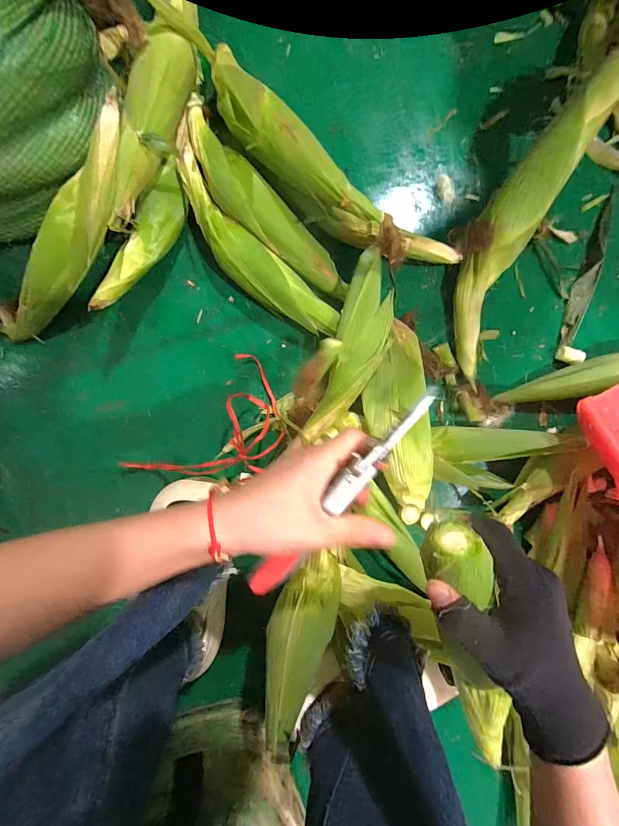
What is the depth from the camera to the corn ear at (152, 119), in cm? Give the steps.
Opposite edges: (177, 34), (111, 228)
True span parallel to the image plane ≈ 26.1 cm
Span in pixels = √((177 - 111)² + (228 - 34)²) = 205 px
Focal length ≈ 360 px
Distance = focal length × true span / span in pixels = 360 × 26.1 / 205 = 45.8 cm
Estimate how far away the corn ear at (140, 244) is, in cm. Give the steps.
Opposite edges: (172, 159), (95, 310)
True span parallel to the image plane ≈ 22.4 cm
Span in pixels = √((172 - 95)² + (310 - 159)²) = 169 px
Distance = focal length × true span / span in pixels = 360 × 22.4 / 169 = 47.7 cm
